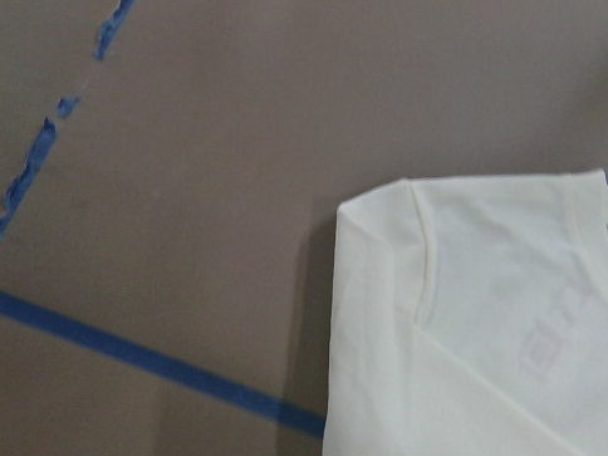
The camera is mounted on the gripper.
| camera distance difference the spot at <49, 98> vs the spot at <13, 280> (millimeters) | 43 |
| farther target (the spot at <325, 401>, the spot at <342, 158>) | spot at <342, 158> |
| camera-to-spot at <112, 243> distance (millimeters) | 293 |
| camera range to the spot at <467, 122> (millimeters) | 377 |
